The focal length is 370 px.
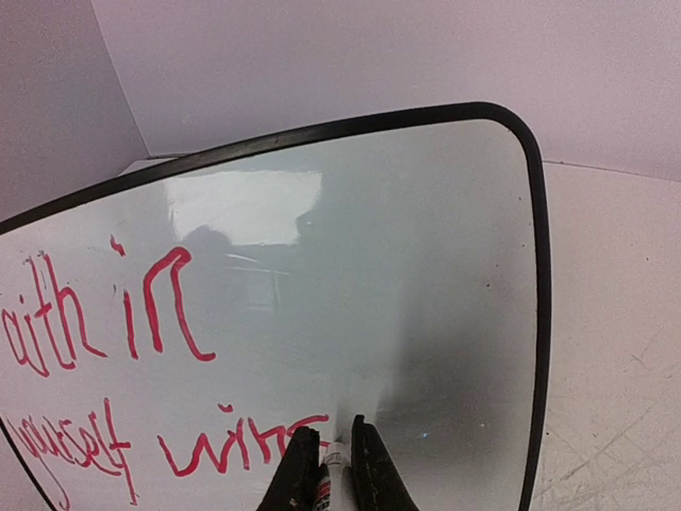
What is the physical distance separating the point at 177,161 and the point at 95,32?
77.7cm

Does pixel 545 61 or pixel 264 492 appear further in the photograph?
pixel 545 61

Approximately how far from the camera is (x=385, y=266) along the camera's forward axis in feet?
0.359

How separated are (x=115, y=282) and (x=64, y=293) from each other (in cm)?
3.0

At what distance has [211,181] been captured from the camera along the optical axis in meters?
0.107

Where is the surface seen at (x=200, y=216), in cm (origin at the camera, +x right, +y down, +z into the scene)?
(-4.1, -1.3, 11.0)

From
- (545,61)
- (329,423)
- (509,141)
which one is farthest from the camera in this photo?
(545,61)

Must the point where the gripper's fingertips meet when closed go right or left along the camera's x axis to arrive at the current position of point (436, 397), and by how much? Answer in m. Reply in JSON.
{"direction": "right", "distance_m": 0.034}

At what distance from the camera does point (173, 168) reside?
10.7 cm

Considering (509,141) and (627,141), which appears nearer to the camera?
(509,141)

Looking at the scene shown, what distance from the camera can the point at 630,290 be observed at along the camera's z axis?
0.879ft

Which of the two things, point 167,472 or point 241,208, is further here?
point 167,472

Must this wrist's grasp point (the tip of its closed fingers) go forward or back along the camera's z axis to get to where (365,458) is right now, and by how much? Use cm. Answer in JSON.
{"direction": "back", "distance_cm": 1.9}

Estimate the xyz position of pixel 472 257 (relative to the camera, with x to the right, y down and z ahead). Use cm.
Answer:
(4.3, -0.1, 10.7)

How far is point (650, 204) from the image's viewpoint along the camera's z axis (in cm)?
34.2

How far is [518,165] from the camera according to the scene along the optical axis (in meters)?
0.101

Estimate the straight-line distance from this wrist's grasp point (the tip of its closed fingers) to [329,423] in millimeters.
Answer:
30

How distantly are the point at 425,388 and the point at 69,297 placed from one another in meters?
0.139

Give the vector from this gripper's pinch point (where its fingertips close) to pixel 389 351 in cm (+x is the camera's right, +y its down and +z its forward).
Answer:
(1.6, -2.1, 2.1)

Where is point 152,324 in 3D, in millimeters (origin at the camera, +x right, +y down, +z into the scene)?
(-64, 23, 120)

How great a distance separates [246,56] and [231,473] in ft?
1.922

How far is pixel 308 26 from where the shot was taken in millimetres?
462

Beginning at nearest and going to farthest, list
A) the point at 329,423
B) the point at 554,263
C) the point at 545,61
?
the point at 329,423 → the point at 554,263 → the point at 545,61

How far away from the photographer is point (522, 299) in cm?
10.9

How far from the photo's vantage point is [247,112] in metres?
0.604

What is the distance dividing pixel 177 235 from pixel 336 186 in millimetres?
54

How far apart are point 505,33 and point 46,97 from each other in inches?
30.46
